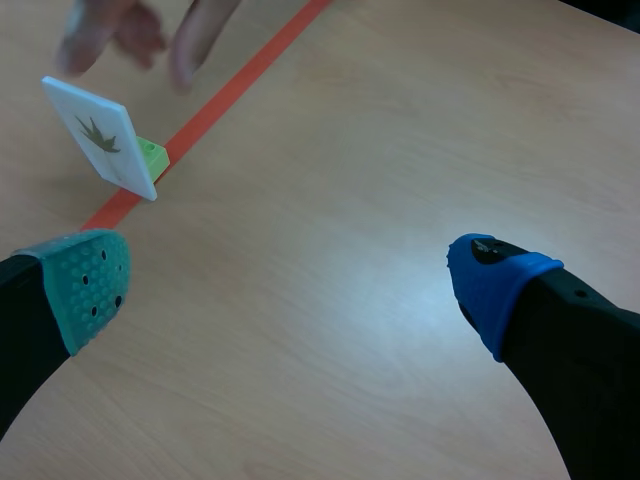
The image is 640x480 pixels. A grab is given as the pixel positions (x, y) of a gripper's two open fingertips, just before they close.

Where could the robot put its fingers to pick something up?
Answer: [[42, 102], [156, 154]]

